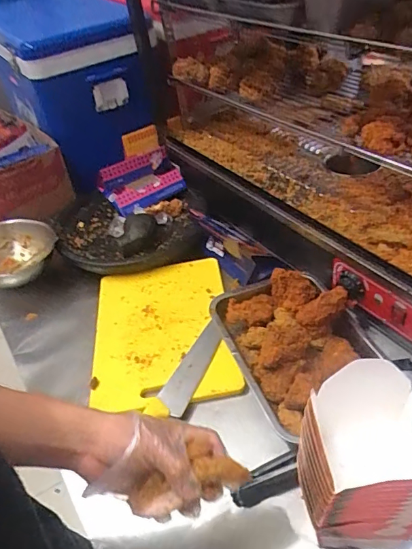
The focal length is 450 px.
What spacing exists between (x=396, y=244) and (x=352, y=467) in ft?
1.260

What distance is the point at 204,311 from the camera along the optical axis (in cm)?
82.5

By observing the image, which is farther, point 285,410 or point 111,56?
point 111,56

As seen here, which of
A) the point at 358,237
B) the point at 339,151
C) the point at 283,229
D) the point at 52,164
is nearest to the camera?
the point at 358,237

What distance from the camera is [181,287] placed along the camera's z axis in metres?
0.890

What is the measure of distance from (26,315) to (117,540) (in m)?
0.455

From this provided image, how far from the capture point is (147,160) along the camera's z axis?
109.8cm

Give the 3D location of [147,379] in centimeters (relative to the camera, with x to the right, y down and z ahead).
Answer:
(-9.6, 17.3, 72.8)

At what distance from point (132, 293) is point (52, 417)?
18.95 inches

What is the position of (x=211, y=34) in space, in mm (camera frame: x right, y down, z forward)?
(12, -506, 967)

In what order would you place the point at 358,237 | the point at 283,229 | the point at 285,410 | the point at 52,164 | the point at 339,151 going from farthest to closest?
the point at 52,164, the point at 339,151, the point at 283,229, the point at 358,237, the point at 285,410

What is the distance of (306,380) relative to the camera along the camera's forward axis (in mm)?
642

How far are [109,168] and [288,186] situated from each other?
42.3cm

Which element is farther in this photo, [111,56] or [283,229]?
[111,56]

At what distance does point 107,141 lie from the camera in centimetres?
111.1

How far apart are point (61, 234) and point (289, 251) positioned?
0.513 metres

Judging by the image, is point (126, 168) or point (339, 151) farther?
point (126, 168)

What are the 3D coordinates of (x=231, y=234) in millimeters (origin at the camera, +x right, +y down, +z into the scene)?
(53, -79, 905)

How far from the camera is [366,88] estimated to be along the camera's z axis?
89.8cm

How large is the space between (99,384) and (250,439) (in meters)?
0.259

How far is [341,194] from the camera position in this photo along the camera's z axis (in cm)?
85.2

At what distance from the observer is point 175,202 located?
3.443 ft

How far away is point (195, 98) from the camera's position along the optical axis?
1.086 meters
